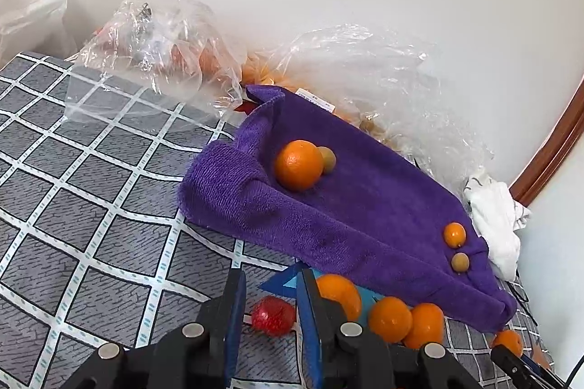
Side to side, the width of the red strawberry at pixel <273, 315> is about 0.02 m.
